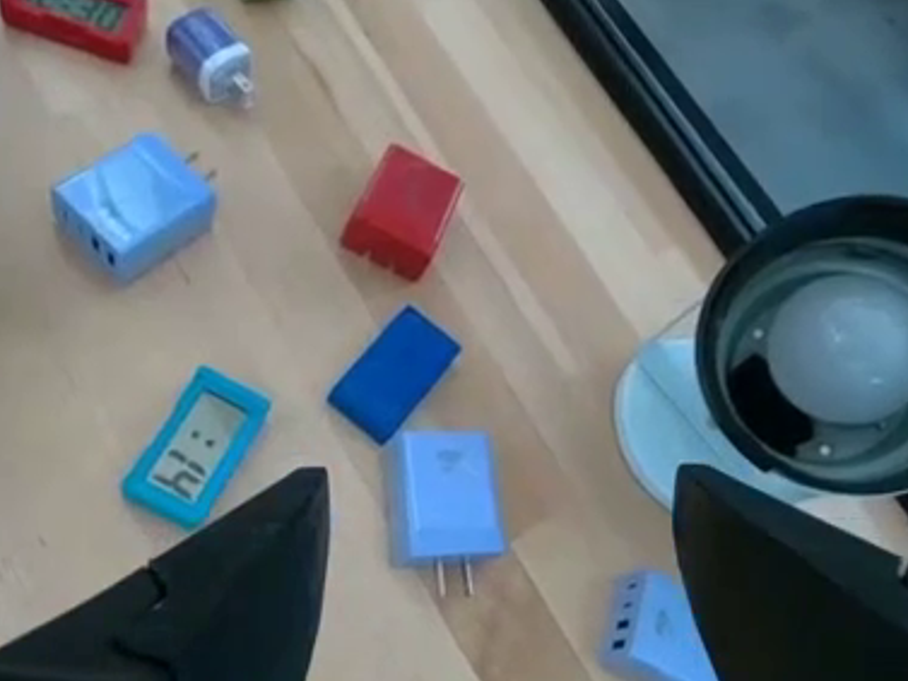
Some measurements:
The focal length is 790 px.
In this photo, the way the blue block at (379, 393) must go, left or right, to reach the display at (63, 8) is left.
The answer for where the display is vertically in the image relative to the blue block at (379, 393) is up.
